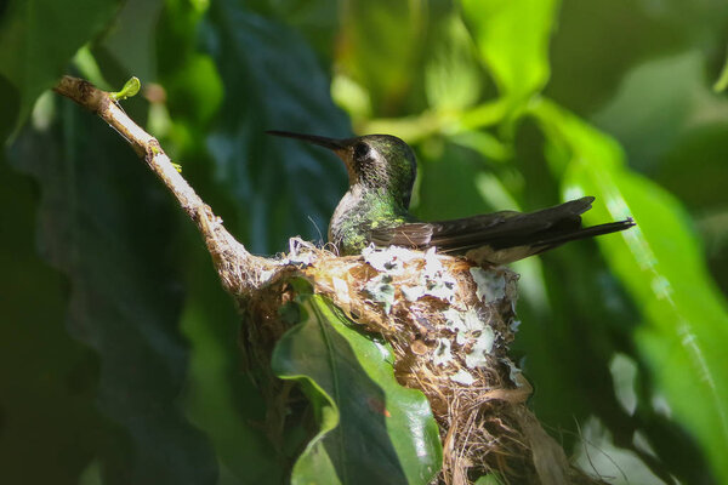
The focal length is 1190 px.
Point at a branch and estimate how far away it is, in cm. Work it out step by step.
Location: (160, 164)
Endpoints: (70, 76), (257, 285)
Apparent size = sqrt((257 - 70)**2 + (285 - 76)**2) = 280 px
Real size ~ 5.6 cm
Depth = focal length * real size / apparent size = 1190 * 5.6 / 280 = 23.8 cm
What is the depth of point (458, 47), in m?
0.389
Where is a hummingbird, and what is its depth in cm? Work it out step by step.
Location: (450, 237)
Endpoints: (268, 131), (629, 226)
Apparent size = sqrt((629 - 268)**2 + (226 - 131)**2) = 373 px
Real size ~ 9.5 cm
Depth = focal length * real size / apparent size = 1190 * 9.5 / 373 = 30.3 cm
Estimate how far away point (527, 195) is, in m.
0.342
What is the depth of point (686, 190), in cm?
37.0
